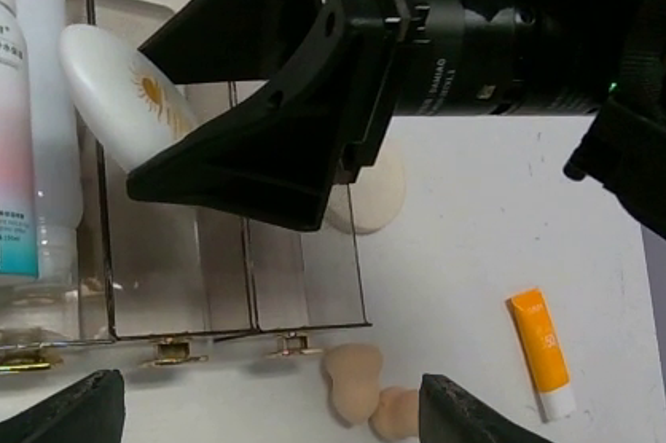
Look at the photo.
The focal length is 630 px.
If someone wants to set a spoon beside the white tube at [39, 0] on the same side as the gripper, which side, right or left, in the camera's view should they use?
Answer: right
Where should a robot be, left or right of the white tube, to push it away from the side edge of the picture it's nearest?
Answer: left
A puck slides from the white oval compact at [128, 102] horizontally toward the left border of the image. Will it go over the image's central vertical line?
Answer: no
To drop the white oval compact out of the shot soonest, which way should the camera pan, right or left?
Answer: right
